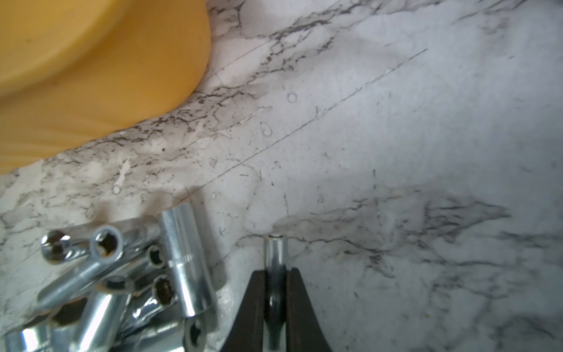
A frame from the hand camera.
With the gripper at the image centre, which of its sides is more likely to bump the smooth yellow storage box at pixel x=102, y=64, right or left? Left.
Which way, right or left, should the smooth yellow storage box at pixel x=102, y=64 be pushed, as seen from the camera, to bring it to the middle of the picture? Right.
